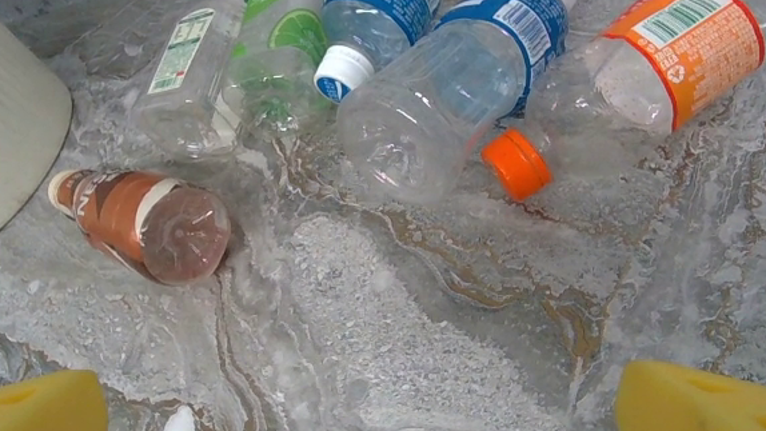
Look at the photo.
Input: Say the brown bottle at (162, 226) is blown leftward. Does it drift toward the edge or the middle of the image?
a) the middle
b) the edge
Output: b
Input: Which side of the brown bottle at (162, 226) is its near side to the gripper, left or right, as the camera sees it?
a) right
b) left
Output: a
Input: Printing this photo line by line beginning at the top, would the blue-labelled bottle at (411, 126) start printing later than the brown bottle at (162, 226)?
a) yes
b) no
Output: b
